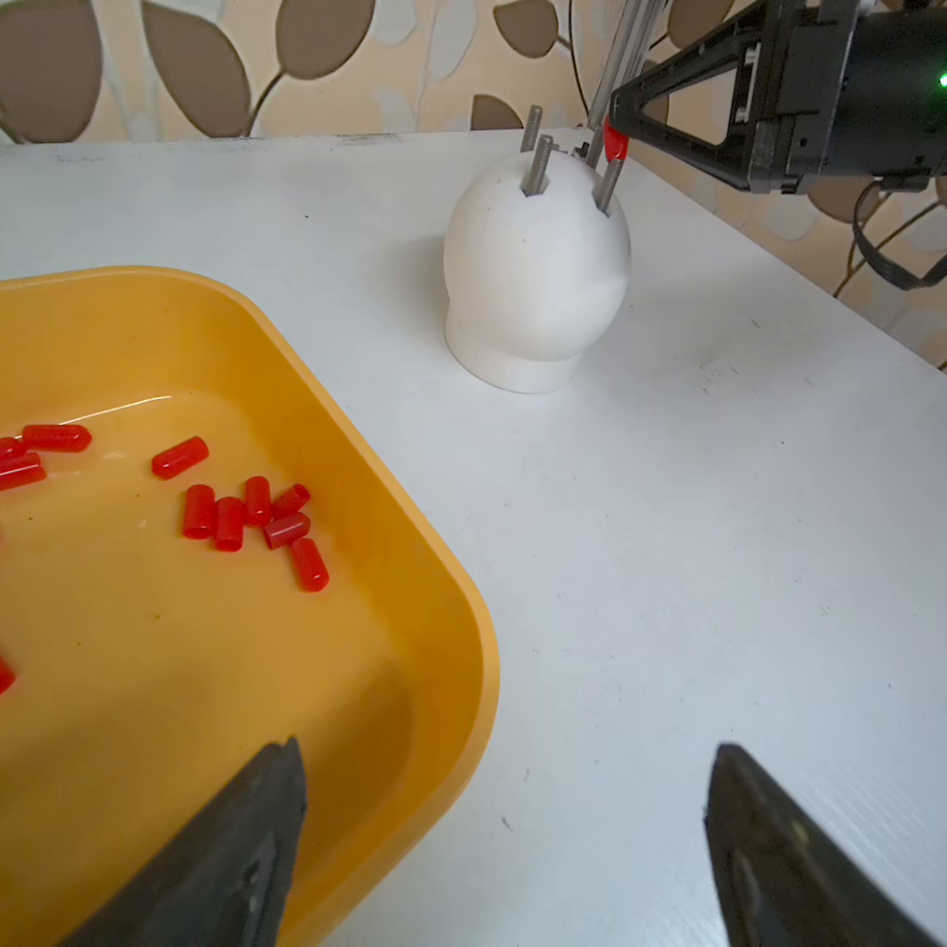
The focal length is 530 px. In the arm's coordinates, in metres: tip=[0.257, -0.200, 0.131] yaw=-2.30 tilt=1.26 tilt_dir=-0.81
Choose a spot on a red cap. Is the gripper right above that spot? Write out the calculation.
Red cap: pixel (614, 140)
Going straight down, the gripper lands at: (413, 889)
Offset right in the picture: about 0.054 m
Offset up in the picture: about 0.295 m
Picture right, in the arm's axes = (cos(yaw), sin(yaw)) = (cos(-2.30), sin(-2.30)) = (-0.666, -0.746)
Picture up, in the arm's axes = (-sin(yaw), cos(yaw)) = (0.746, -0.666)
Move = offset right * picture right + offset up * picture up = 0.054 * (-0.666, -0.746) + 0.295 * (0.746, -0.666) = (0.184, -0.237) m
Target = tip + move = (0.257, -0.200) + (0.184, -0.237) = (0.441, -0.437) m
Distance to move = sqrt(0.184^2 + (-0.237)^2) = 0.300 m
Lined up (within 0.02 m)? 0.300 >= 0.02, so no
